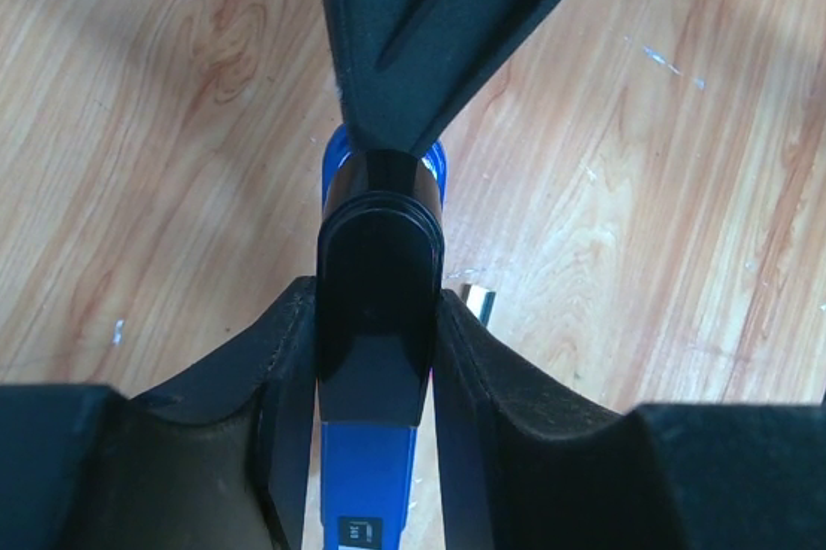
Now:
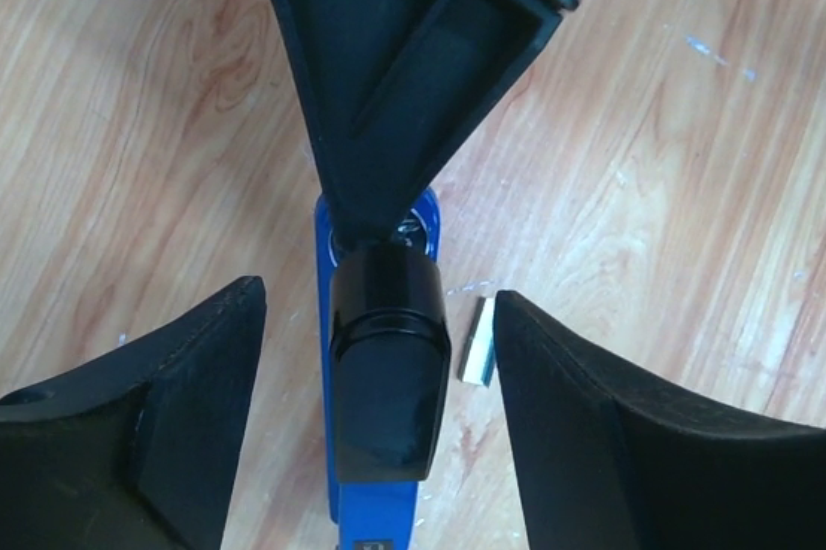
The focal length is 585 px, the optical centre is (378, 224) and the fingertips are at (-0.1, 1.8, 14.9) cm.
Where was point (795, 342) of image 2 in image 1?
[749, 327]
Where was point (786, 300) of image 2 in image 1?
[739, 289]
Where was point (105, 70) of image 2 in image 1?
[106, 62]
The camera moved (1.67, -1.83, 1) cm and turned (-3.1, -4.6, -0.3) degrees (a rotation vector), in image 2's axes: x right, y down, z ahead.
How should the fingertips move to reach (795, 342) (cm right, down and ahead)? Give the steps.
Same point in image 1: (749, 327)
Lens distortion: small
Corrected for the turn = (749, 327) rotated by (3.1, 4.6, 0.3) degrees = (814, 302)
Disparity in y = 302 − 342 = -40 px
Pixels from centre = 302 − 224 = 78 px
Depth = (focal length × move down − pixels from centre × move ahead) / disparity = (585 × (-1.83) − 78 × 1) / (-40) = (-1070.55 − 78) / (-40) = -1148.55 / (-40) = 28.7 cm
Right of the camera ≈ 20.7 cm
Down from the camera ≈ 5.9 cm
Offset = (right, down, depth) − fingertips = (20.7, 5.9, 28.7) − (-0.1, 1.8, 14.9) = (20.8, 4.1, 13.8) cm
Between the fingers? no
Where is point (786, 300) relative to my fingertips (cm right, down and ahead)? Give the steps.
Same point in image 1: (739, 289)
Lens distortion: small
Corrected for the turn = (739, 289) rotated by (3.1, 4.6, 0.3) degrees = (805, 262)
Disparity in y = 262 − 300 = -38 px
Pixels from centre = 262 − 224 = 38 px
Depth = (focal length × move down − pixels from centre × move ahead) / disparity = (585 × (-1.83) − 38 × 1) / (-38) = (-1070.55 − 38) / (-38) = -1108.55 / (-38) = 29.2 cm
Right of the camera ≈ 20.7 cm
Down from the camera ≈ 3.8 cm
Offset = (right, down, depth) − fingertips = (20.7, 3.8, 29.2) − (-0.1, 1.8, 14.9) = (20.8, 2.0, 14.3) cm
Between the fingers? no
